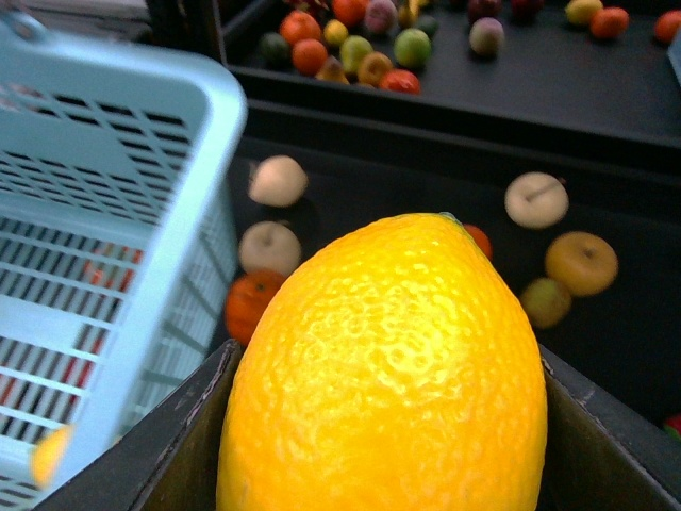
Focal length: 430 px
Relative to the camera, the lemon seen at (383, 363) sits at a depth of six centimetres.
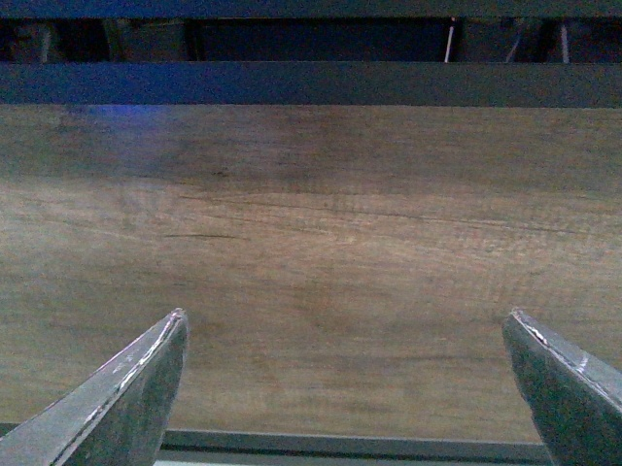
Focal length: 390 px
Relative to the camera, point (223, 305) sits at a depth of forty centimetres.
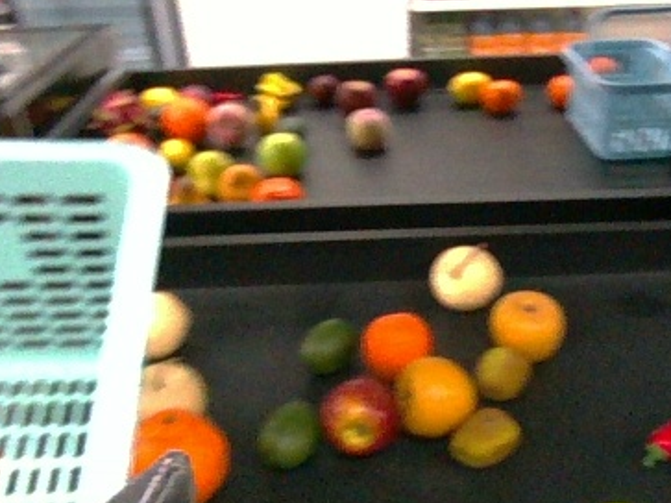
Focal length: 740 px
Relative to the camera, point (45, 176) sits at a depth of fifty centimetres.
